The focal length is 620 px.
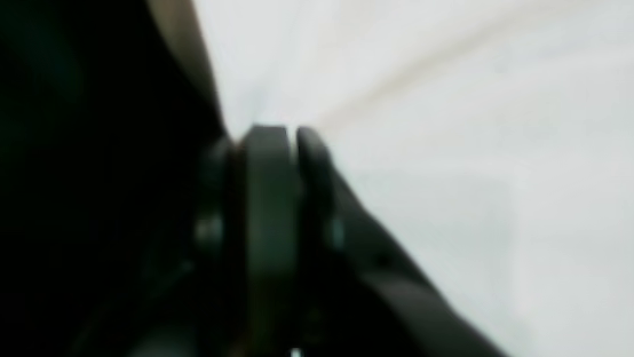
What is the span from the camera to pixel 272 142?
10.8cm

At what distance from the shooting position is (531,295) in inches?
6.25

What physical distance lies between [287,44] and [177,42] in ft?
0.07

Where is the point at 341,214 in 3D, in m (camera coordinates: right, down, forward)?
(0.003, 0.006, 0.095)

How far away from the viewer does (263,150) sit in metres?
0.10

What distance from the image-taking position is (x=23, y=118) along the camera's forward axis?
118 mm

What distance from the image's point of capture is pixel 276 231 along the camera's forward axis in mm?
98

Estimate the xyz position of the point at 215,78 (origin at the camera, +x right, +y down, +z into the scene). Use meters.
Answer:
(-0.021, -0.020, 0.127)

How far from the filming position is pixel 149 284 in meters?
0.08

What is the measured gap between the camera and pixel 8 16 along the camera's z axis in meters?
0.12

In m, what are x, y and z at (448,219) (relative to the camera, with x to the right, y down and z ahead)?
(0.031, 0.010, 0.152)

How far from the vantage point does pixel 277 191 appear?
10.0 cm

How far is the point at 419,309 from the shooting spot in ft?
0.26
